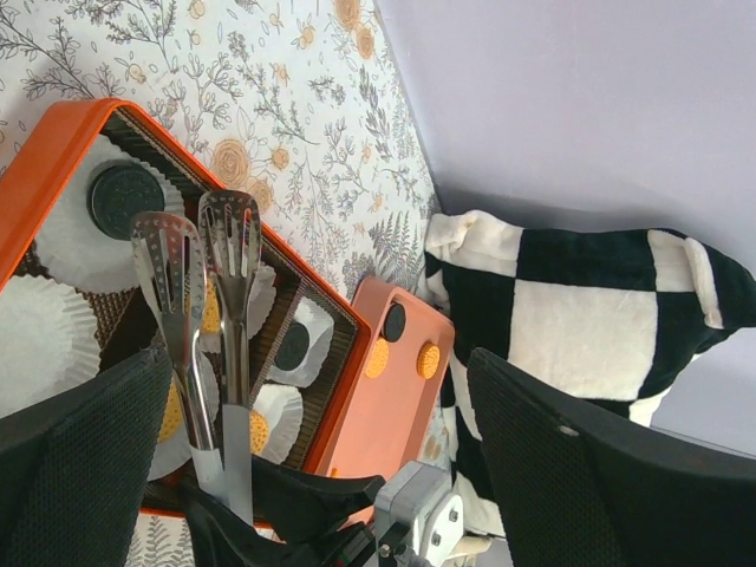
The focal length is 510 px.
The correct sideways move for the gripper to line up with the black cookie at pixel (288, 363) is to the left.
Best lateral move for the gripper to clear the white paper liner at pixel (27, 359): right.
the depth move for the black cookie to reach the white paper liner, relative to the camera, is closer
